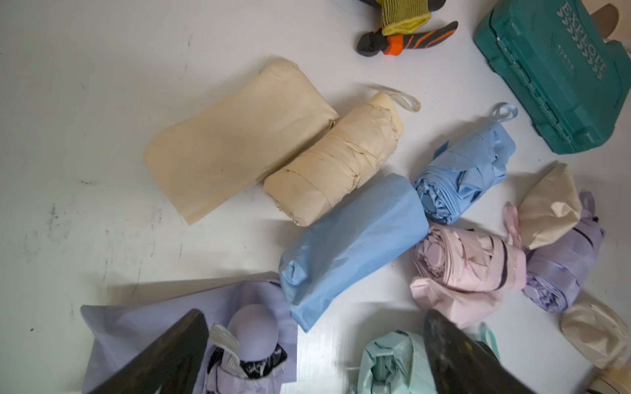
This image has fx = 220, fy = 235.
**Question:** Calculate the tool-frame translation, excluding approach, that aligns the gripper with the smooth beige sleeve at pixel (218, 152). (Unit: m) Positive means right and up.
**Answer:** (-0.095, 0.026)

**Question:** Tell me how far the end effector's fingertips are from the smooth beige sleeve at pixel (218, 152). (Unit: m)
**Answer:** 0.180

